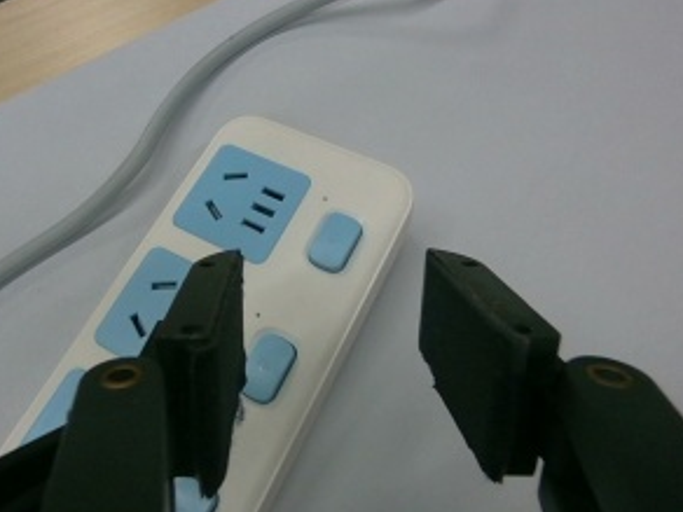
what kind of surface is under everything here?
plain pale grey surface
Please determine how far apart the white power strip at 288,256 and point 256,15 are. [centimeters] Just the number.
14.2
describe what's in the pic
A dark two-jaw gripper is open over a white power strip with light blue sockets and switches, with a grey cable running past it on a pale surface.
Which sits further from the lens, point 576,157 or point 487,503?
point 576,157
How far back from point 3,351 is point 256,15 along the optical axis (centimeters)? Just the number.
6.4
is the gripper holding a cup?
No, there's no cup between the jaws.
Estimate the camera's range to the white power strip at 288,256. [centimeters] Just the number.
15.1
